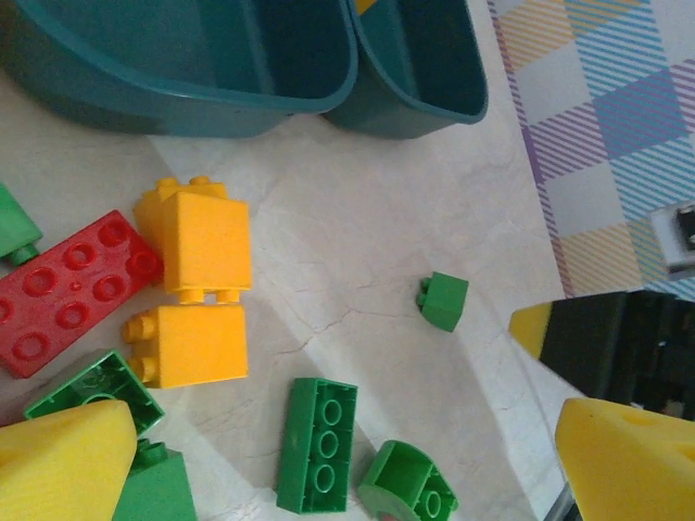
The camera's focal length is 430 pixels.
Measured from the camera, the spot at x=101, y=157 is 192 mm away.
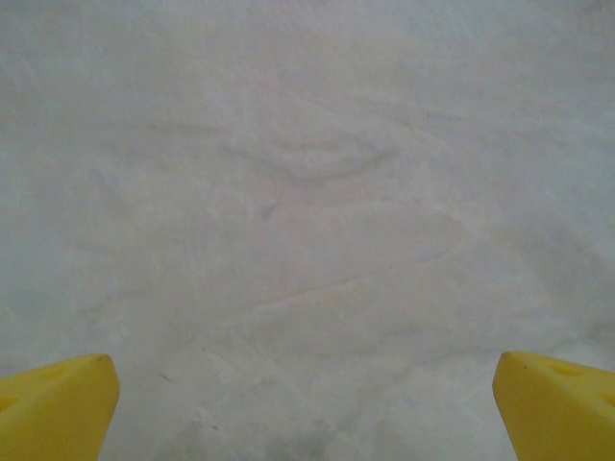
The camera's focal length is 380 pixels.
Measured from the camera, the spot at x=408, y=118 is 236 mm away.
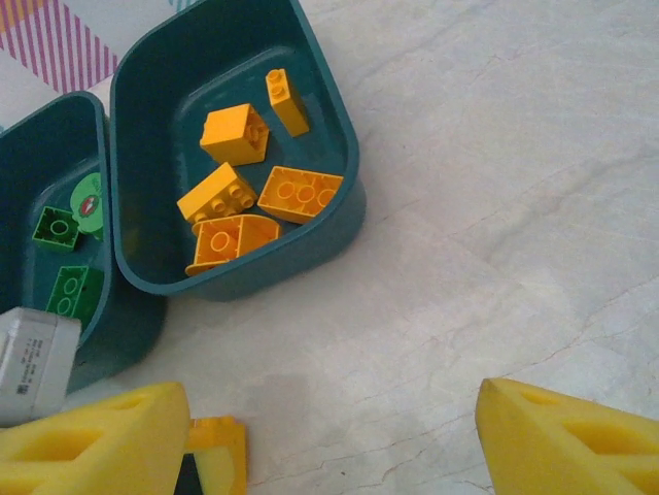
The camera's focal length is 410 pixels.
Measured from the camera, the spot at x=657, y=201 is 216 mm away.
